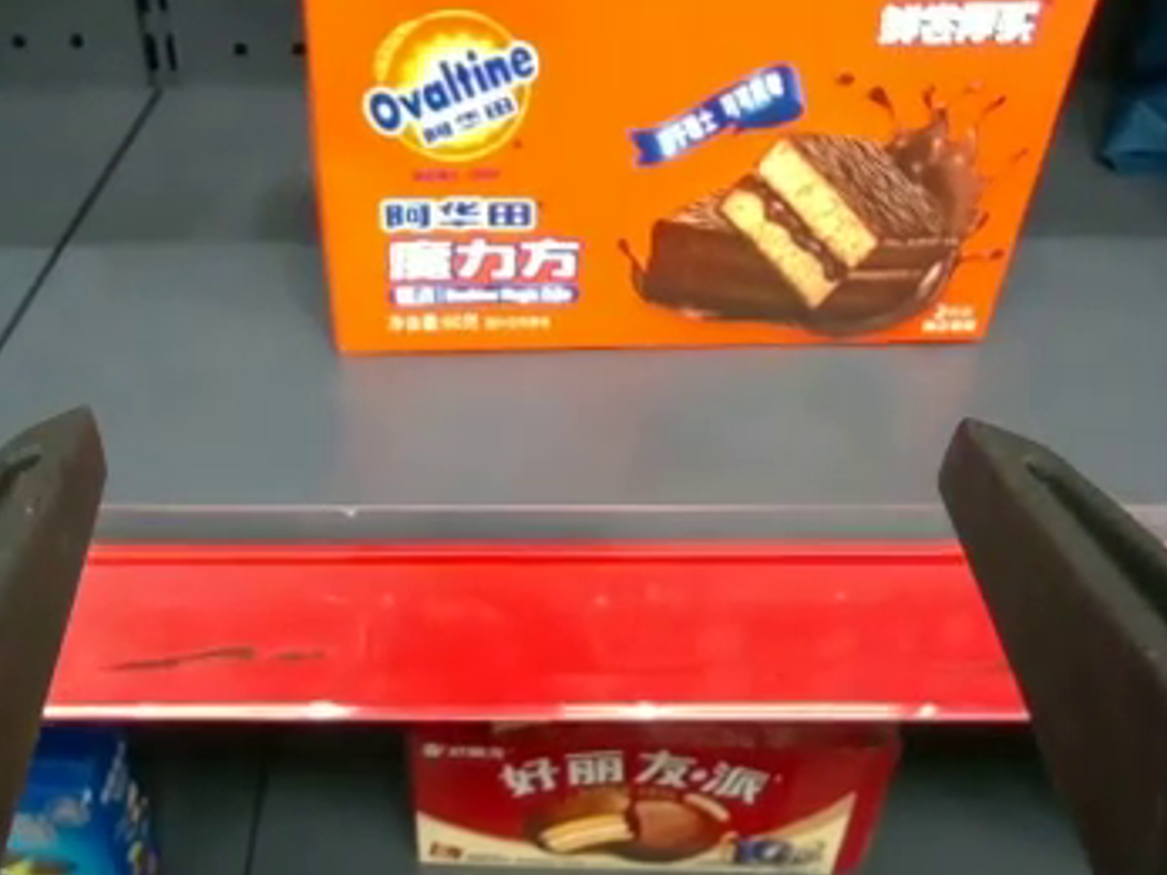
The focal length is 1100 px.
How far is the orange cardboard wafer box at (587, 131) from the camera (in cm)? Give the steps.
Real span ≈ 18.4 cm
Endpoints: (314, 138), (1053, 121)
Span in pixels = √((1053 − 314)² + (138 − 121)²) = 739 px
Distance = focal length × real span ÷ span in pixels = 1100 × 18.4 ÷ 739 = 27.4 cm
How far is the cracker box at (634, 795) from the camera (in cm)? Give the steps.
Real span ≈ 26.1 cm
Endpoints: (414, 791), (878, 801)
Span in pixels = √((878 − 414)² + (801 − 791)²) = 464 px
Distance = focal length × real span ÷ span in pixels = 1100 × 26.1 ÷ 464 = 61.9 cm
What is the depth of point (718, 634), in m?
0.25
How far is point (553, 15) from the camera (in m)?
0.25
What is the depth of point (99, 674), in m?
0.26
